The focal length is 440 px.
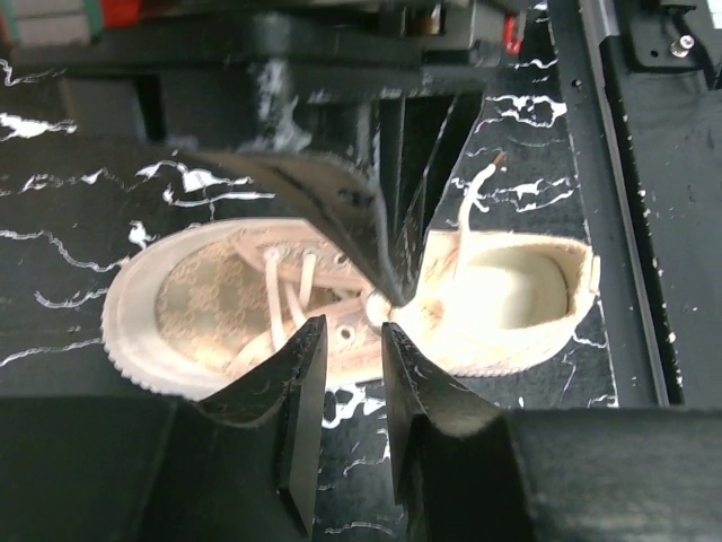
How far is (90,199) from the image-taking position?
0.263 metres

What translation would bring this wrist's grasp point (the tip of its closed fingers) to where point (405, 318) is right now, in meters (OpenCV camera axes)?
(0.021, 0.000, 0.045)

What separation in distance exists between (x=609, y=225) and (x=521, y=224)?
0.066m

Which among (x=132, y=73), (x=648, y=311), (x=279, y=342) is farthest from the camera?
(x=648, y=311)

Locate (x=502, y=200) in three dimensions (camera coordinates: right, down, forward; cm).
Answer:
(9.3, -5.0, 29.2)

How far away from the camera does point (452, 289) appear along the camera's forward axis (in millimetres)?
199

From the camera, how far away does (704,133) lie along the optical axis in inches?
12.38

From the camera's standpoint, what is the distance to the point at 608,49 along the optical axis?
0.325 meters

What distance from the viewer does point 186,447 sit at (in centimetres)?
4.2

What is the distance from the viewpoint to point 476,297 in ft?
0.769

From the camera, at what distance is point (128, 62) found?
0.064m

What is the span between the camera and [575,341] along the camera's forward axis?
0.913 ft

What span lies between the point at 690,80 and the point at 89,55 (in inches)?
15.67

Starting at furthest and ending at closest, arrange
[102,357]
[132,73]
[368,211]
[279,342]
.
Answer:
[102,357] → [279,342] → [368,211] → [132,73]

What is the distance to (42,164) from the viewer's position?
0.865 feet

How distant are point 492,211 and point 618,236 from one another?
93mm

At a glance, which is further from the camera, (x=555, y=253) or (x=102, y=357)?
(x=102, y=357)

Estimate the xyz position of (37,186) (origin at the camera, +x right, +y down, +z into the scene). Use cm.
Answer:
(-19.5, -5.3, 26.1)

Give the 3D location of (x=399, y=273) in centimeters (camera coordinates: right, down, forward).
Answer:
(1.2, 0.0, 14.8)

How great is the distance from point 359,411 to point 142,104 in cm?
21.9

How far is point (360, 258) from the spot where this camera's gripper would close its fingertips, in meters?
0.027

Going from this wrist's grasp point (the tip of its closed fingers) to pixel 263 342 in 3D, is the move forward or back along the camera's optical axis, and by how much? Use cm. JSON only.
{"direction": "forward", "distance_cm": 5.6}

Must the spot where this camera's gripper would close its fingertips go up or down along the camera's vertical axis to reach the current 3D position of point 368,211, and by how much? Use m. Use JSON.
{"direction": "up", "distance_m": 0.035}

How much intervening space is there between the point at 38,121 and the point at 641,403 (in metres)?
0.418

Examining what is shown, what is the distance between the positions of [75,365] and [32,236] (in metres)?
0.081

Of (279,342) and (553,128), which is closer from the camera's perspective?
(279,342)

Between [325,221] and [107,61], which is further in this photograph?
[325,221]
